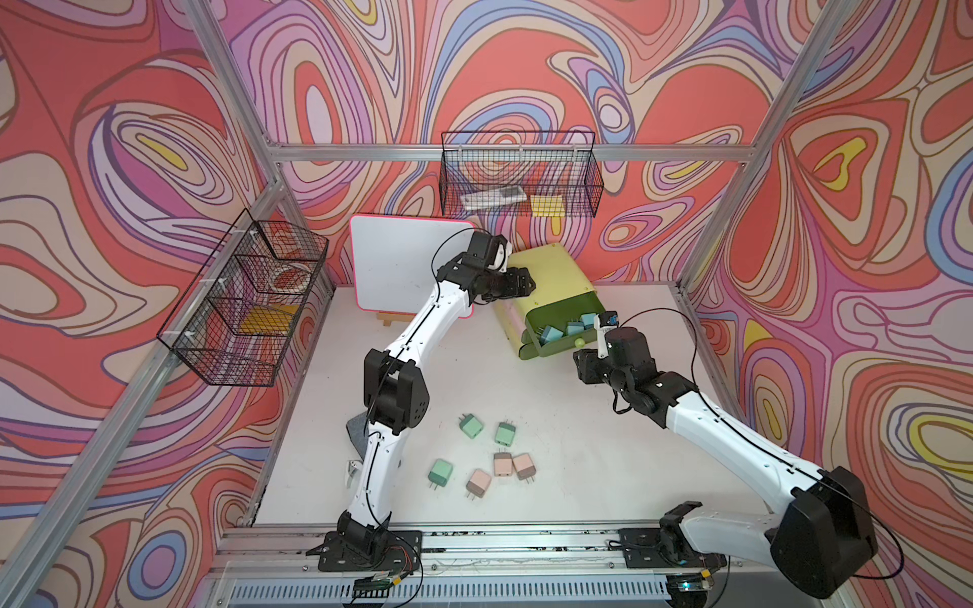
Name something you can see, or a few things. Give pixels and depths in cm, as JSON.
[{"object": "yellow item in left basket", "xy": [258, 319], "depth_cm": 72.7}, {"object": "yellow sponge in back basket", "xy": [553, 204], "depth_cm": 92.8}, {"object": "pink framed whiteboard", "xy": [396, 262], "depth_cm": 104.1}, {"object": "grey remote in back basket", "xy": [493, 197], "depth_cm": 90.5}]
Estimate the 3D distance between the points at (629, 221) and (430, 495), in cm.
90.7
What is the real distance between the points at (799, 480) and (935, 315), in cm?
38.6
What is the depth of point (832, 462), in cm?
72.4
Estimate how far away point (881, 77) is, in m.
0.637
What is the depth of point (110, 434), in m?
0.523
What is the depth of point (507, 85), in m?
0.827
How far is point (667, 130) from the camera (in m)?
0.899
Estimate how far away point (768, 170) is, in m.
0.893
